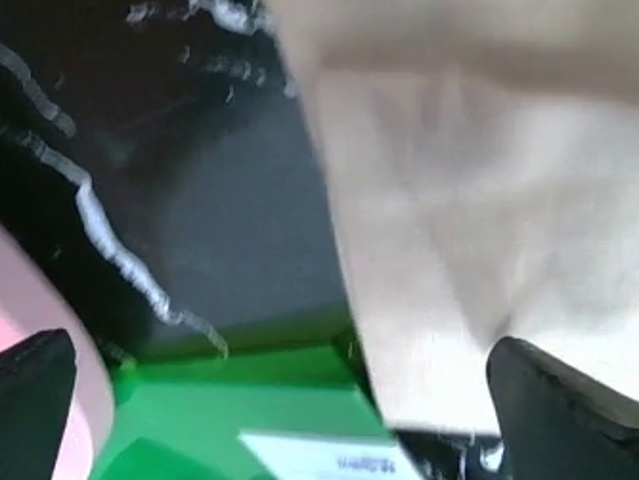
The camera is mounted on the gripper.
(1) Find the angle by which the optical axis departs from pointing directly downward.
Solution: 48 deg.
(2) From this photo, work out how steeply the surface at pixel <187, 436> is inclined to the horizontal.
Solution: 6 deg.
